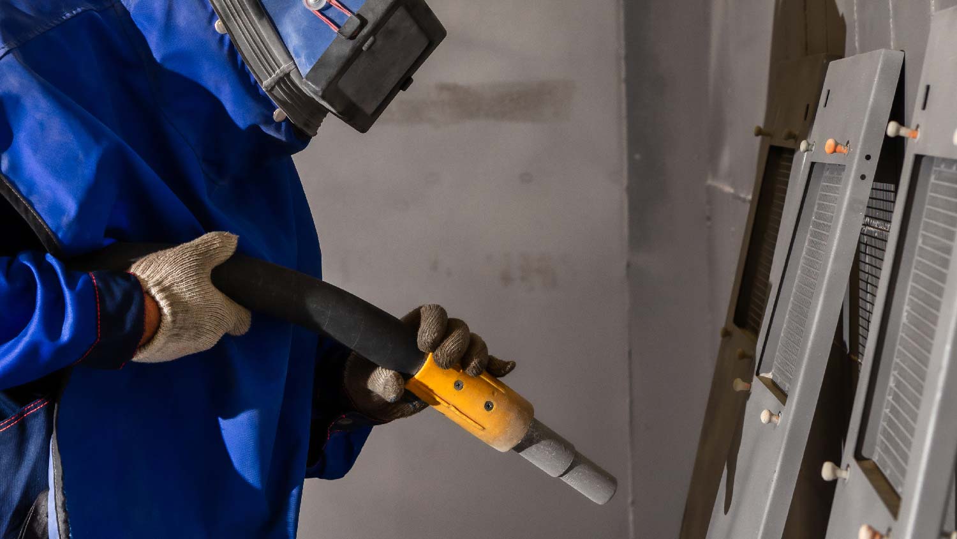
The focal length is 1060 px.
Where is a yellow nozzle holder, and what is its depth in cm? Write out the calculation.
Position in the image: (474, 403)
Edge pixels: (415, 373), (527, 430)
Size in the image = sqrt((527 - 415)^2 + (430 - 373)^2) = 126 px
Actual size: about 11.8 cm
Depth = focal length * actual size / size in the image = 1060 * 11.8 / 126 = 99.3 cm
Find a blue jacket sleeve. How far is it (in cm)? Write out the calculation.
Position in the image: (334, 417)
Edge pixels: (332, 341), (336, 478)
Size in the image = sqrt((336 - 332)^2 + (478 - 341)^2) = 137 px
Actual size: about 14.6 cm
Depth = focal length * actual size / size in the image = 1060 * 14.6 / 137 = 113.0 cm
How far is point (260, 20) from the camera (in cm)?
88.6
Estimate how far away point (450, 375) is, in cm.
98.6
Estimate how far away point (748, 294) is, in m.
1.255
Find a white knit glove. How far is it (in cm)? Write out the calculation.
Position in the image: (189, 297)
Edge pixels: (178, 357), (201, 235)
Size in the image = sqrt((201 - 178)^2 + (357 - 235)^2) = 124 px
Actual size: about 10.0 cm
Depth = focal length * actual size / size in the image = 1060 * 10.0 / 124 = 85.5 cm
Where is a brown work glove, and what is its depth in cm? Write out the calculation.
Position in the image: (430, 339)
Edge pixels: (350, 398), (480, 337)
Size in the image = sqrt((480 - 350)^2 + (398 - 337)^2) = 144 px
Actual size: about 13.6 cm
Depth = focal length * actual size / size in the image = 1060 * 13.6 / 144 = 100.1 cm
